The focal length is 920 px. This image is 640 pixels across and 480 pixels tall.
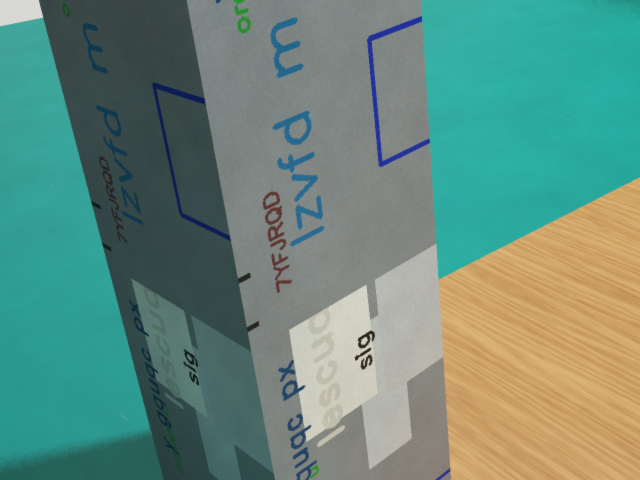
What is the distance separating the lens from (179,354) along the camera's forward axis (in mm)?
268

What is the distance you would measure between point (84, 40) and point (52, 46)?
0.021 meters

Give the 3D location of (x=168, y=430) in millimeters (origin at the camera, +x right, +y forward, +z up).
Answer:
(-50, 301, -63)

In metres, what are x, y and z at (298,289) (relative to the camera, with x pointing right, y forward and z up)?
(-0.006, 0.237, -0.013)

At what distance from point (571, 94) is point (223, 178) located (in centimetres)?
45.8

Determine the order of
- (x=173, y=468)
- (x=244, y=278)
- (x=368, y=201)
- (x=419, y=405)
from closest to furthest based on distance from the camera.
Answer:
1. (x=244, y=278)
2. (x=368, y=201)
3. (x=419, y=405)
4. (x=173, y=468)

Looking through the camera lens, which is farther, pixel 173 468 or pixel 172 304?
pixel 173 468

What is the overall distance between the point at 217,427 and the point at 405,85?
11.2 centimetres

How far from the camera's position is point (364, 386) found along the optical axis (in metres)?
0.267

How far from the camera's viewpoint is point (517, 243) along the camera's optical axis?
0.450 m

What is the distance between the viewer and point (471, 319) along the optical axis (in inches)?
15.66

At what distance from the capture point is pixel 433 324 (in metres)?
0.281

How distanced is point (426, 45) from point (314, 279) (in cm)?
54.5

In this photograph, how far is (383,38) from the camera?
23.1 centimetres

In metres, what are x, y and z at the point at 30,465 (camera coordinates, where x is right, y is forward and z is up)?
(-0.110, 0.347, -0.085)

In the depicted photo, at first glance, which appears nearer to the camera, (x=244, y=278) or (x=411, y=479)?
(x=244, y=278)

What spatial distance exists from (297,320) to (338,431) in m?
0.044

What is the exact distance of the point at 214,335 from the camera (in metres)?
0.245

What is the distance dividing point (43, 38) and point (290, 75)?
76.9 cm

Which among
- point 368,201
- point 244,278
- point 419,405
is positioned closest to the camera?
point 244,278

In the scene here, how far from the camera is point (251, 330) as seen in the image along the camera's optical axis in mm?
230

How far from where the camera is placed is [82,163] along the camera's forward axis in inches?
10.48
